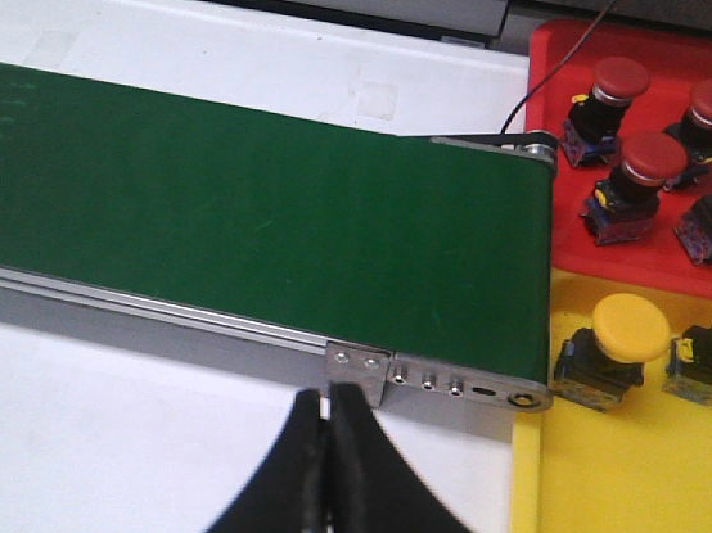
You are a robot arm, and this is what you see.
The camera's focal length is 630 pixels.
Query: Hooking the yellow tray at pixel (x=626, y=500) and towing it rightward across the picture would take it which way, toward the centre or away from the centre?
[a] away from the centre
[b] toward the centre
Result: [a]
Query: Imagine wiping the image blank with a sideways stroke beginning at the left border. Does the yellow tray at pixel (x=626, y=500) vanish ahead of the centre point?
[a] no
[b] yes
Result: [a]
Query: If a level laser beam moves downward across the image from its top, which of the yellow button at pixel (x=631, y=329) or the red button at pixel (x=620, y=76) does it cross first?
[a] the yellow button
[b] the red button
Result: [b]
